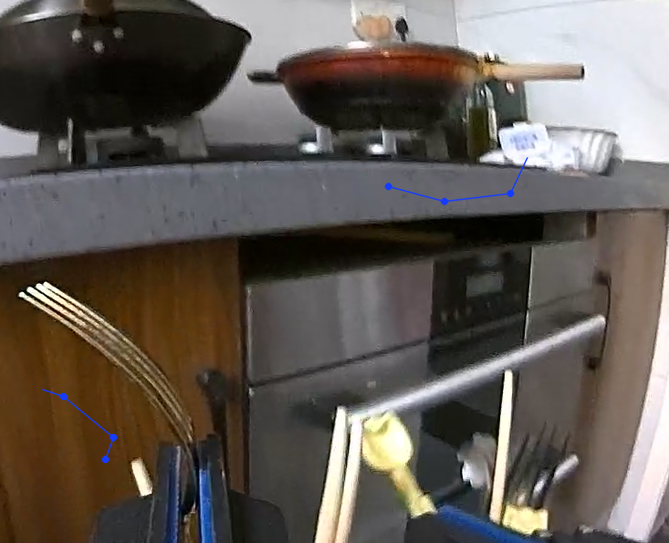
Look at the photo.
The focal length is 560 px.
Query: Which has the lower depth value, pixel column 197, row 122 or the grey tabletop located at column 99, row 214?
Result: Between pixel column 197, row 122 and the grey tabletop located at column 99, row 214, the one closer to the camera is the grey tabletop located at column 99, row 214.
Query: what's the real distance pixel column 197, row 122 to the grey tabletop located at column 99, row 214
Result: Straight-line distance, pixel column 197, row 122 to the grey tabletop located at column 99, row 214: 36.5 cm.
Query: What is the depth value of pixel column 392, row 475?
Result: Measured from the camera, pixel column 392, row 475 is 22.5 cm away.
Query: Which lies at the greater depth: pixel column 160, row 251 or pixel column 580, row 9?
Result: Comparing pixel column 160, row 251 with pixel column 580, row 9, the object at greater depth is pixel column 580, row 9.
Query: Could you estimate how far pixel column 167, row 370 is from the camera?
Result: Seen from the camera, pixel column 167, row 370 lies at a depth of 35.5 cm.
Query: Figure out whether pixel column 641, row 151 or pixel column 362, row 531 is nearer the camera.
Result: In the depth comparison of pixel column 362, row 531 and pixel column 641, row 151, the closer one is pixel column 362, row 531.
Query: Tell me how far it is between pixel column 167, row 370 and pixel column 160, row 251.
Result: From pixel column 167, row 370 to pixel column 160, row 251 it is 8.0 cm.
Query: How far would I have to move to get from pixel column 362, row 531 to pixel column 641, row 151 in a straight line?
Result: Between pixel column 362, row 531 and pixel column 641, row 151, the distance is 99.2 cm.
